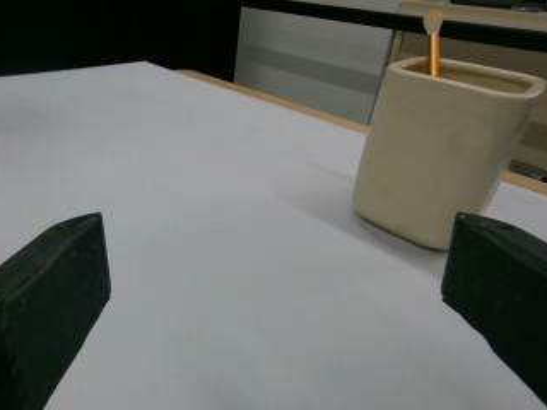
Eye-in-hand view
* **the makeup brush at (431,21) camera range:** 0.257 m
* **width (the cream square cup at (448,122)):** 0.082 m
* **the cream square cup at (448,122) estimated length:** 0.128 m
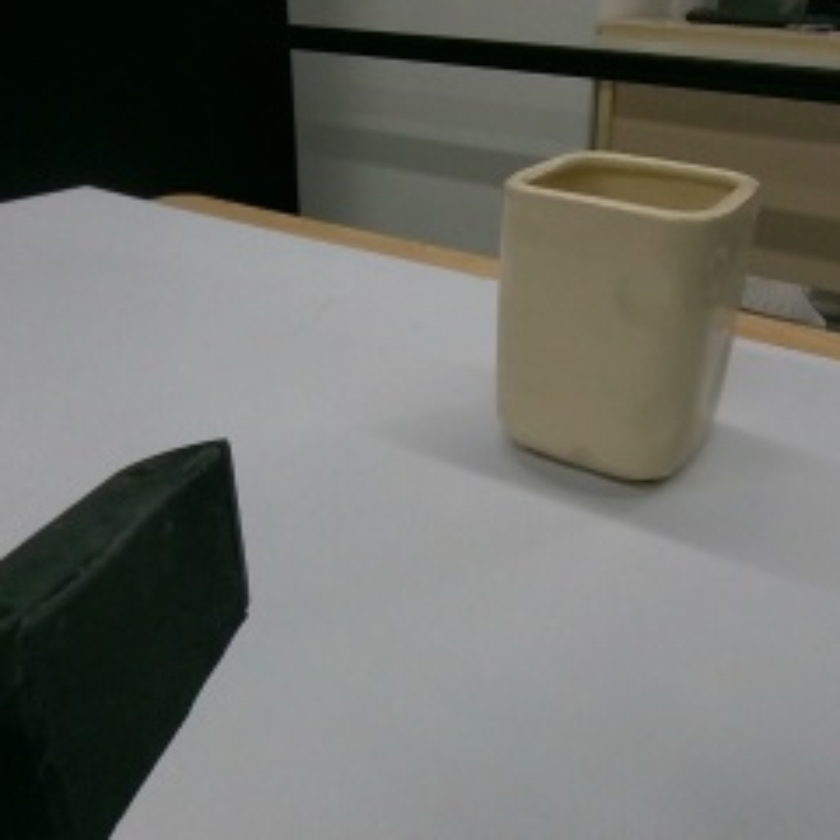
* **the cream square cup at (628,229) camera range:** 0.245 m
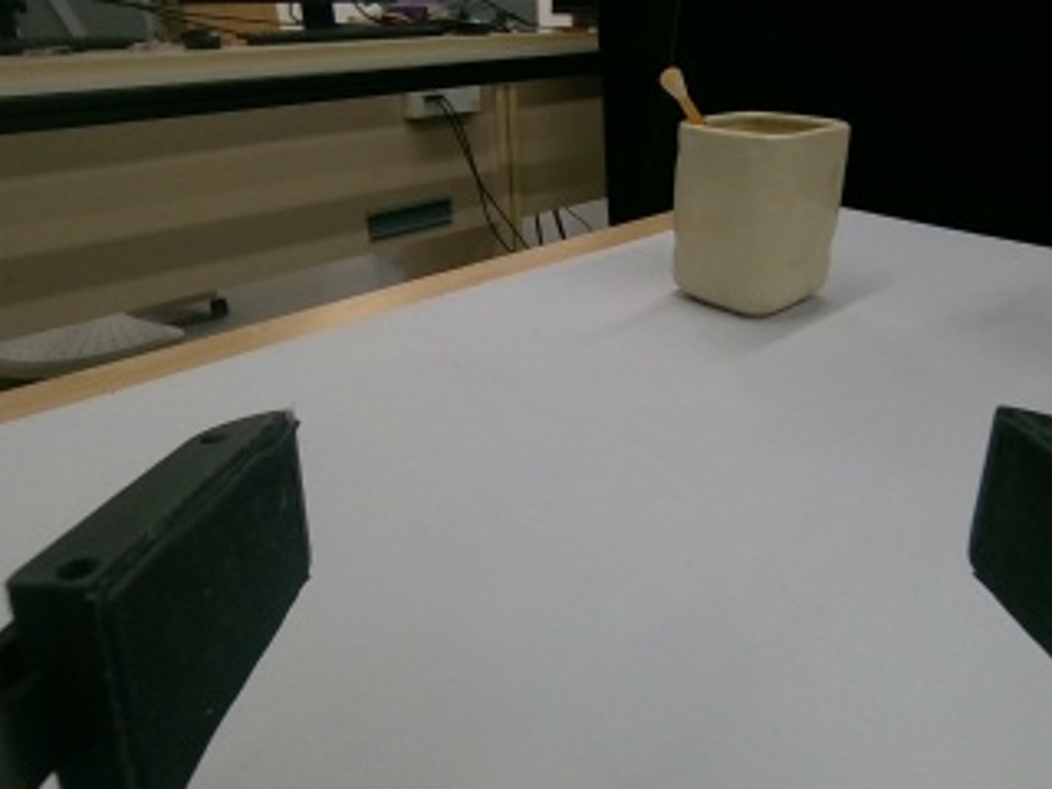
* **the cup at (761,162) camera range:** 0.388 m
